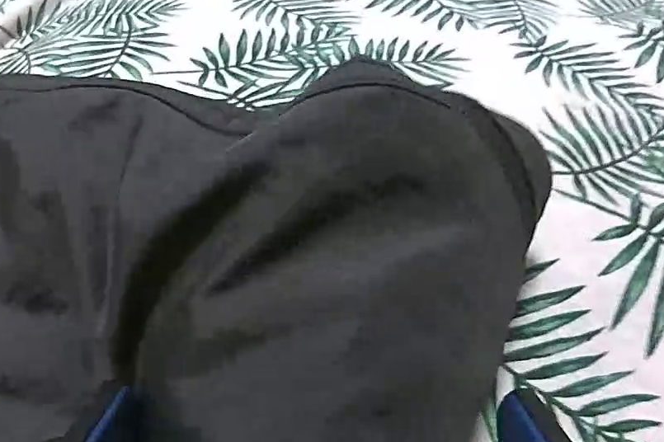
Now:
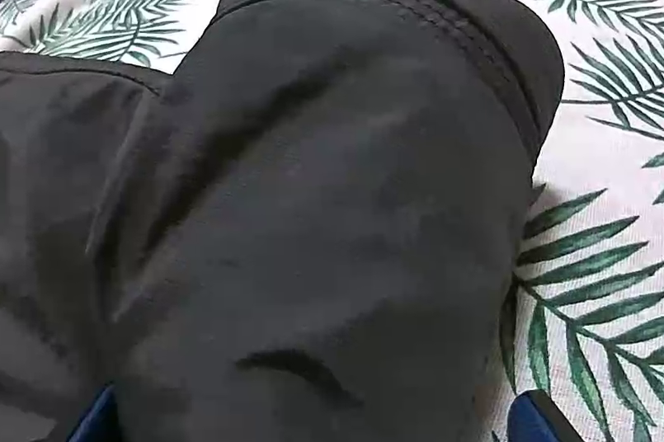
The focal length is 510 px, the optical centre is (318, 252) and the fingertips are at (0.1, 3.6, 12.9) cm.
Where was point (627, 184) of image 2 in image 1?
[577, 255]
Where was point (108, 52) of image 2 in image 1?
[99, 59]
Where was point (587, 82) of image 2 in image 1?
[553, 151]
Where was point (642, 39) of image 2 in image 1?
[609, 110]
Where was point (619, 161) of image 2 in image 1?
[573, 233]
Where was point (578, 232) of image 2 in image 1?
[530, 297]
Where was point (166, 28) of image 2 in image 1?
[157, 40]
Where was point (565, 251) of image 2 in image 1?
[518, 314]
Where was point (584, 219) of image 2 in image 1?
[536, 286]
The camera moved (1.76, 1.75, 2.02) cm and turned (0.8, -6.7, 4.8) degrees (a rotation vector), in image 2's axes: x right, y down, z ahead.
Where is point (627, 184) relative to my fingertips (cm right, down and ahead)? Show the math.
In image 1: (577, 255)
Lens distortion: too large to triangulate
Depth by eye ~ 14.8 cm
Right of the camera ~ 10.4 cm
Down from the camera ~ -2.3 cm
From the fingertips = (right, down, depth) - fingertips = (10.4, -2.3, 14.8) - (0.1, 3.6, 12.9) = (10.3, -5.9, 1.9) cm
Is that point where the fingertips would close? no
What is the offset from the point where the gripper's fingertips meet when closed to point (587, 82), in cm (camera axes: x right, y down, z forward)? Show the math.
In image 1: (553, 151)
Lens distortion: too large to triangulate
Depth by eye ~ 18.7 cm
Right of the camera ~ 11.5 cm
Down from the camera ~ -7.2 cm
From the fingertips = (right, down, depth) - fingertips = (11.5, -7.2, 18.7) - (0.1, 3.6, 12.9) = (11.4, -10.8, 5.8) cm
Is that point where the fingertips would close? no
